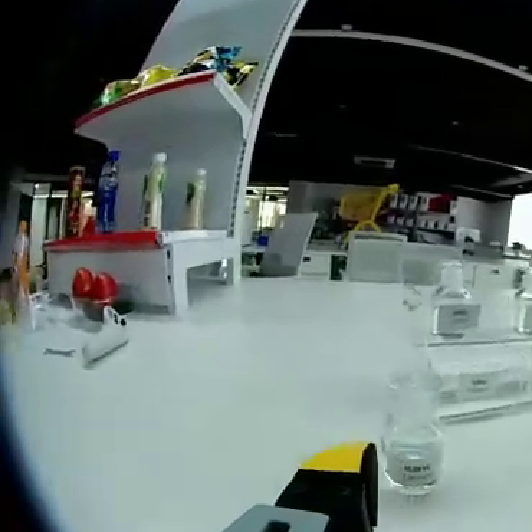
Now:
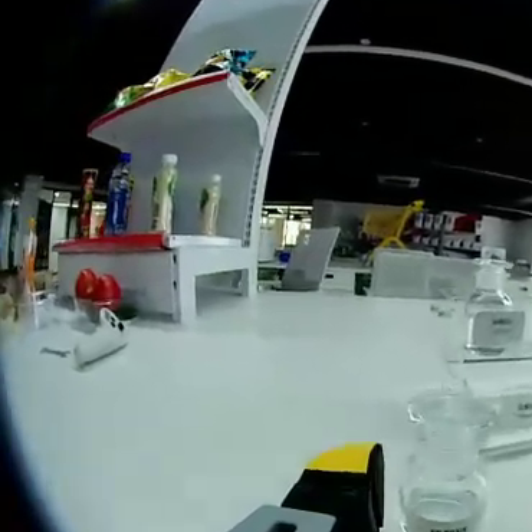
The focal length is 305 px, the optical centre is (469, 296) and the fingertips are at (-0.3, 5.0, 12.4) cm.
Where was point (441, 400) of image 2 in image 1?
[409, 375]
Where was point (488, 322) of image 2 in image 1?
[449, 313]
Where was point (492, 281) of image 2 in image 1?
[454, 279]
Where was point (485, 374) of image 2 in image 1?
[446, 355]
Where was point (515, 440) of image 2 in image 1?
[469, 410]
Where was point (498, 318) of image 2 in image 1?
[458, 310]
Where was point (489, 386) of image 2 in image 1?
[449, 365]
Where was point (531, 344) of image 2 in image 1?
[486, 330]
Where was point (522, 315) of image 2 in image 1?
[478, 307]
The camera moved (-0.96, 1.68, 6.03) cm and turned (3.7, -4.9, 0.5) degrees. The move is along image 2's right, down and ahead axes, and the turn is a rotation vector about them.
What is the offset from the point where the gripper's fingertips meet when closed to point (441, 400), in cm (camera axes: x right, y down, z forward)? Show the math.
Same point in image 1: (409, 375)
Lens distortion: small
Corrected for the turn = (409, 375) rotated by (-3.7, 4.9, -0.5) degrees = (436, 396)
Parallax in x = 436 − 441 = -5 px, too small to triangulate
Depth ≈ 13.1 cm
Right of the camera ≈ -1.3 cm
Down from the camera ≈ 4.7 cm
From the fingertips = (right, down, depth) − fingertips = (-1.3, 4.7, 13.1) − (-0.3, 5.0, 12.4) = (-1.0, -0.3, 0.7) cm
Between the fingers? maybe
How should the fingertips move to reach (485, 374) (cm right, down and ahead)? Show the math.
Same point in image 1: (446, 355)
Lens distortion: too large to triangulate
Depth ≈ 25.9 cm
Right of the camera ≈ 1.3 cm
Down from the camera ≈ 6.8 cm
From the fingertips = (right, down, depth) − fingertips = (1.3, 6.8, 25.9) − (-0.3, 5.0, 12.4) = (1.6, 1.8, 13.5) cm
Between the fingers? no
